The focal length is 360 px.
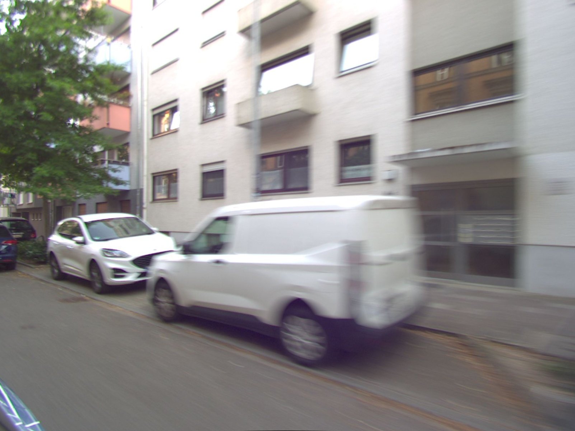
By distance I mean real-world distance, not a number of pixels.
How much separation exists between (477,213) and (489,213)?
197 millimetres

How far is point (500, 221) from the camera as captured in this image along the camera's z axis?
6621 mm

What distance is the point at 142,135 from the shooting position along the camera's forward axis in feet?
52.9

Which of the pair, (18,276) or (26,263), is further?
(26,263)

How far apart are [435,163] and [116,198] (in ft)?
50.9

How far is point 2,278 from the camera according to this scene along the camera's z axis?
9284 mm

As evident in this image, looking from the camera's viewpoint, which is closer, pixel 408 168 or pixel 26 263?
pixel 408 168

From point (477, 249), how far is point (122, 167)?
15067 mm

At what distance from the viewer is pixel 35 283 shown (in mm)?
8419

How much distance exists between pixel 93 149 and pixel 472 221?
14.4m

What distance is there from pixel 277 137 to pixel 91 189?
6.98 meters

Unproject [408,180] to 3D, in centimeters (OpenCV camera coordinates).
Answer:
(269, -75, 799)

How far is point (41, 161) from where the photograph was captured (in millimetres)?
13118

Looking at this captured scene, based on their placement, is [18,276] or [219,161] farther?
[219,161]

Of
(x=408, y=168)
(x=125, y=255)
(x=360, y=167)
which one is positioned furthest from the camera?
(x=360, y=167)

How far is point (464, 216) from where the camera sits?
7.10 m

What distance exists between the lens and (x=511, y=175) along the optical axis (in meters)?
6.73

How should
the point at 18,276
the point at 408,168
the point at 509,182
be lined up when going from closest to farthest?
the point at 509,182, the point at 408,168, the point at 18,276

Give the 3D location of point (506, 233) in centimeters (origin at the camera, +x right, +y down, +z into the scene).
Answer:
(406, 32, 664)

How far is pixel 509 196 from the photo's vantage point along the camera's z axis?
6799 mm

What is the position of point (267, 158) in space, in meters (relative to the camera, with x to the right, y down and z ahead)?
(-0.67, -1.82, 11.80)

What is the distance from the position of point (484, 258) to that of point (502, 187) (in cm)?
137

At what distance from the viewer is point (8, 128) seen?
1143 centimetres
